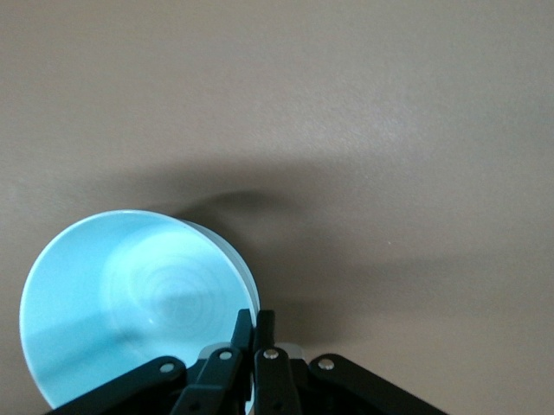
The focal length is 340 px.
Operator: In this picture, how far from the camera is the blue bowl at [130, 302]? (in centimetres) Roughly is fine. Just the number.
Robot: 19
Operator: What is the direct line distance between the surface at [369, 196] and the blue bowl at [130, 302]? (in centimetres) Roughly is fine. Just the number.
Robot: 15
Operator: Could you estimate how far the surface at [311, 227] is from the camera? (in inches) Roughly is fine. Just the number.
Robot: 7
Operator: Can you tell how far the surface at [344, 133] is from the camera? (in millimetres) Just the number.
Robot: 182
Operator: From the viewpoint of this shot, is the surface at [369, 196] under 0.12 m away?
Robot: No
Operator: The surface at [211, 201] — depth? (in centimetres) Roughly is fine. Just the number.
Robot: 19
